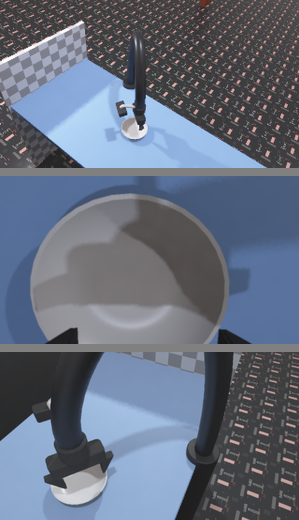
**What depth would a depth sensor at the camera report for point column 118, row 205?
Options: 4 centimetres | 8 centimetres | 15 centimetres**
15 centimetres

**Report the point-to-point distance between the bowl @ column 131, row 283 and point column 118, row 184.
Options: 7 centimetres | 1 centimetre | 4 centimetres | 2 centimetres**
7 centimetres

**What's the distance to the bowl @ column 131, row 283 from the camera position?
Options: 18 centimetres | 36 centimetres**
18 centimetres

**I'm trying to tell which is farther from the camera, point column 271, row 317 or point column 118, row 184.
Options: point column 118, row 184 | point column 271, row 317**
point column 271, row 317

